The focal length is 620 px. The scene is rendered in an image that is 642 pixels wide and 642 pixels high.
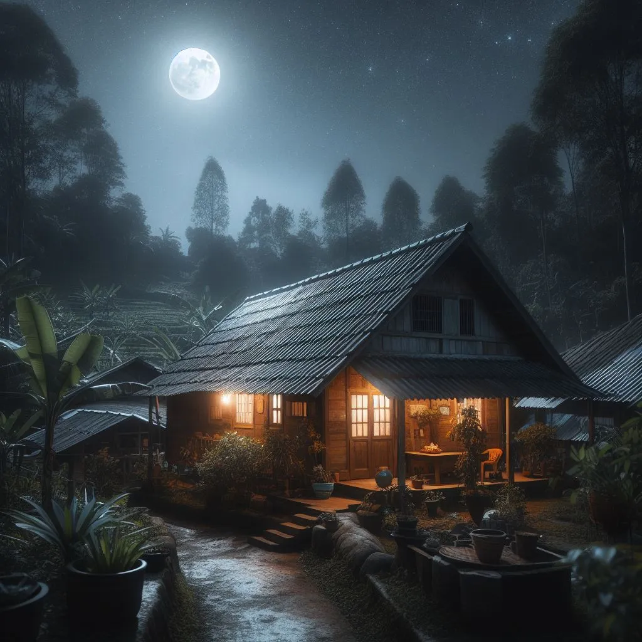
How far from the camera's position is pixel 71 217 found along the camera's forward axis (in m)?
62.8

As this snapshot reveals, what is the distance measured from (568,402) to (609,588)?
19310mm

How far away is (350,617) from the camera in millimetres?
8359

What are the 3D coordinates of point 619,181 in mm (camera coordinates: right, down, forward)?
(16145, -7539, 33469)

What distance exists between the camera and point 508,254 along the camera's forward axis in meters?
53.3

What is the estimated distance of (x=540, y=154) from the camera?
162 ft

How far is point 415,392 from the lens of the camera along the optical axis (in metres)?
13.3

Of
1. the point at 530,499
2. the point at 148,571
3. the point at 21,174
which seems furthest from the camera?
the point at 21,174

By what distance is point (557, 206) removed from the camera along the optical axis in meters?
53.4

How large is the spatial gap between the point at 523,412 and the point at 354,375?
1200 cm

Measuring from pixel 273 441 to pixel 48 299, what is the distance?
123 feet

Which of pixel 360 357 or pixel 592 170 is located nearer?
pixel 360 357

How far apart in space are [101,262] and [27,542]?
2361 inches

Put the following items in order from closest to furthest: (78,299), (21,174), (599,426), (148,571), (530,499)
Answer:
(148,571) → (530,499) → (599,426) → (21,174) → (78,299)

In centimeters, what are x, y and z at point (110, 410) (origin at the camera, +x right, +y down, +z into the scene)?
(-850, 363, 2502)

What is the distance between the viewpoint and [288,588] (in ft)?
31.6

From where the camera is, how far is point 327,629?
7.98 m

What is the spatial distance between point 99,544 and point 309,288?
46.8 ft

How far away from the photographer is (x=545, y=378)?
16422 millimetres

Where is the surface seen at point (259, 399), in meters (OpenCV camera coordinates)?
(-1.67, 2.15, 16.91)

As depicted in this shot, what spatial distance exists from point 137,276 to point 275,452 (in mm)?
60582

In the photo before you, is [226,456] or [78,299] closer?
[226,456]

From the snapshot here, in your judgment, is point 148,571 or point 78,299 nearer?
point 148,571
